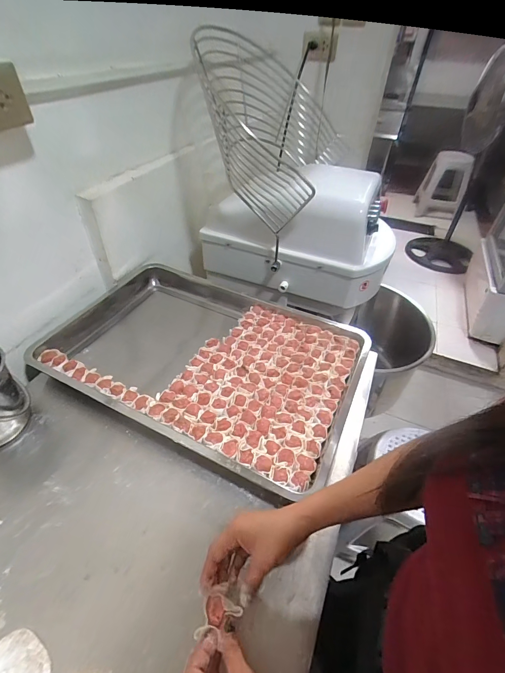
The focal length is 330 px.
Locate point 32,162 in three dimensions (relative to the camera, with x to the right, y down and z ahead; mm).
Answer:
(-391, -308, 582)

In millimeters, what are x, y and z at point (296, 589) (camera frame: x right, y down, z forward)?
(56, 323, 420)

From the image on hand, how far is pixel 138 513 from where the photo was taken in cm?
47.2

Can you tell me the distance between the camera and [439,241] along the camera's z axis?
230.6 cm

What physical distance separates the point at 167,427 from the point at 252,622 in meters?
0.273

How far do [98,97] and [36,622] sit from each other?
84.4 cm

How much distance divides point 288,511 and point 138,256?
75.5 centimetres

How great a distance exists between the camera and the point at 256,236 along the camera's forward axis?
0.871 m

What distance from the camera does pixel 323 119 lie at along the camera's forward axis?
99.7cm

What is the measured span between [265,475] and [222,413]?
0.128 meters

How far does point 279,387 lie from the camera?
1.971 ft

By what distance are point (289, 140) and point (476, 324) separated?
1247 millimetres

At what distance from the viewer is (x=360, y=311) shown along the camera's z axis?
46.81 inches

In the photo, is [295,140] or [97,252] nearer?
[97,252]

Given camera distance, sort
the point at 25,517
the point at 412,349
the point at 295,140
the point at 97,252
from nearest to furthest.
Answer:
the point at 25,517, the point at 97,252, the point at 295,140, the point at 412,349

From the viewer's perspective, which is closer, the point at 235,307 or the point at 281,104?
the point at 235,307

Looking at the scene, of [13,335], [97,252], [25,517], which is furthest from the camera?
[97,252]

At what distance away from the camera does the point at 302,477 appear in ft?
1.594

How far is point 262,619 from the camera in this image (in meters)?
0.389

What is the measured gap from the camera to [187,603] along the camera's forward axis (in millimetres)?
408

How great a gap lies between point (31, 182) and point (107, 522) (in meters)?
0.589

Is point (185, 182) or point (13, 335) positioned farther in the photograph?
point (185, 182)

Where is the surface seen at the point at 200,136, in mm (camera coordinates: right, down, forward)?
(-148, -562, 923)
